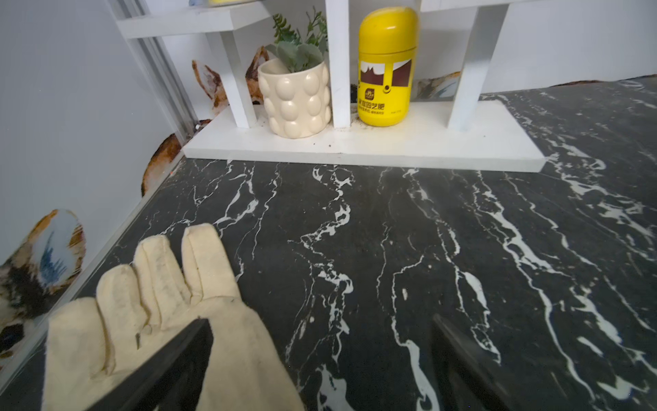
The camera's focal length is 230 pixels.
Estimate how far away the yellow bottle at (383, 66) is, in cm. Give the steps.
Actual size ≈ 6.6 cm
Opposite edges: (359, 66), (413, 67)
Apparent size = √((413 - 359)² + (67 - 66)²) = 54 px
Depth = focal length × actual size / apparent size = 230 × 6.6 / 54 = 28.1 cm
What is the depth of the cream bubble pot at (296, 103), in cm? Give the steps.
Actual size ≈ 8.9 cm
Opposite edges: (264, 100), (330, 93)
Apparent size = √((330 - 264)² + (100 - 93)²) = 66 px
Depth = focal length × actual size / apparent size = 230 × 8.9 / 66 = 31.0 cm
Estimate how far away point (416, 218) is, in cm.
22.6
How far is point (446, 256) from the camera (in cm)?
19.4
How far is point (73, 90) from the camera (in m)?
0.266
